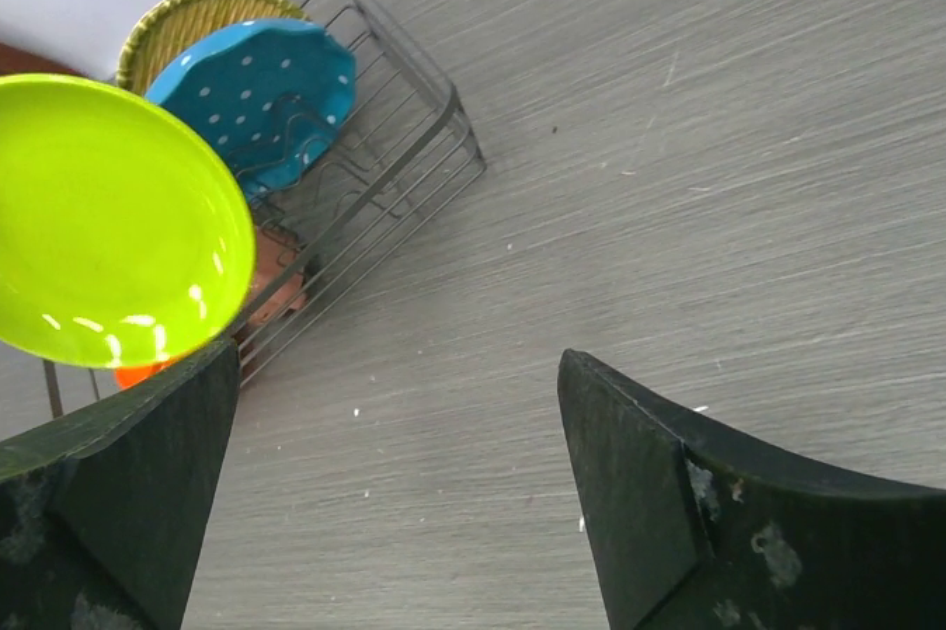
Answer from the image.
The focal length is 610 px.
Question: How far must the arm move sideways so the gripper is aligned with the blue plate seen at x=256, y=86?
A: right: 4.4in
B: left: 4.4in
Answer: B

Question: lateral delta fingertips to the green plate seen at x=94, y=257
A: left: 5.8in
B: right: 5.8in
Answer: A

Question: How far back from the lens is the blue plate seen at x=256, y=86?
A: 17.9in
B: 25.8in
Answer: A

